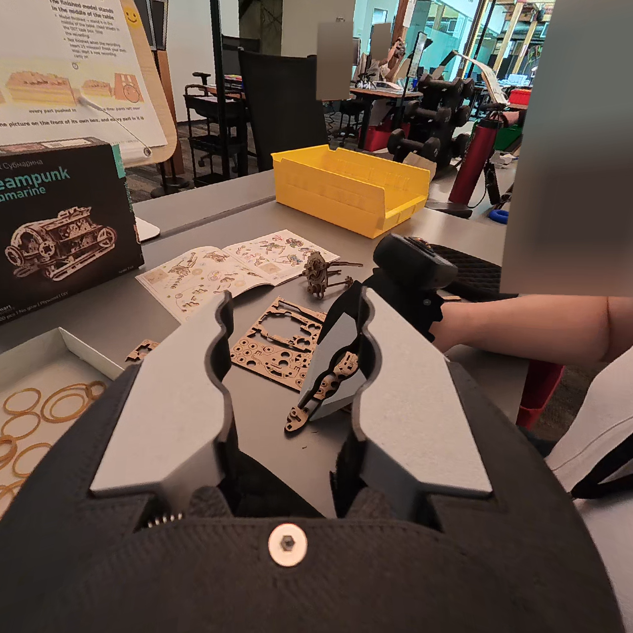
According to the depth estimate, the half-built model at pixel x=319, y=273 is 18.1 inches from the camera.
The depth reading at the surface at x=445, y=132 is 47.1 inches.
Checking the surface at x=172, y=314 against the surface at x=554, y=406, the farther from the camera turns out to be the surface at x=554, y=406.
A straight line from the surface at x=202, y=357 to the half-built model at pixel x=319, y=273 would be 14.8 inches long.
